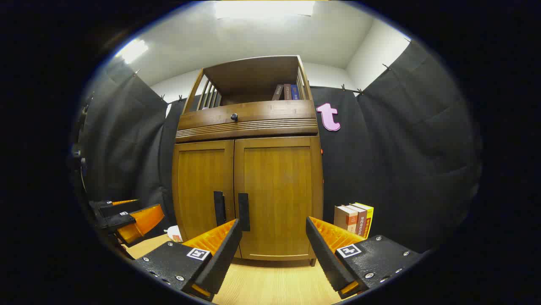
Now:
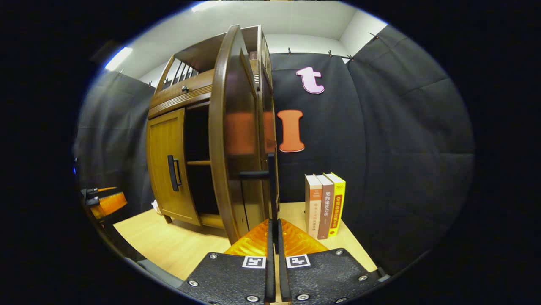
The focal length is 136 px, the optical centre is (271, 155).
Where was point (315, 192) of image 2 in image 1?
[353, 218]
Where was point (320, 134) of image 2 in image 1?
[337, 168]
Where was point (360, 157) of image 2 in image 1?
[370, 187]
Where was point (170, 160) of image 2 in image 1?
[217, 195]
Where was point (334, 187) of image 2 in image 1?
[367, 212]
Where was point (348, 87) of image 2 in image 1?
[359, 124]
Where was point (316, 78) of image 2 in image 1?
[333, 115]
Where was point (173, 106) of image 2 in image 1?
[216, 135]
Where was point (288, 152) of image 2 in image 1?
hidden
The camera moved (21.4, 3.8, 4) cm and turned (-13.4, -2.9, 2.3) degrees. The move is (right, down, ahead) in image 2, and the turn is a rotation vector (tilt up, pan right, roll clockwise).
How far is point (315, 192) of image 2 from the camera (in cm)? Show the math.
In image 1: (353, 218)
Lens distortion: too large to triangulate
Estimated depth ~ 42.2 cm
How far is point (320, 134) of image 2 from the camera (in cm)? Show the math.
In image 1: (337, 168)
Lens distortion: too large to triangulate
Estimated depth ~ 87.3 cm
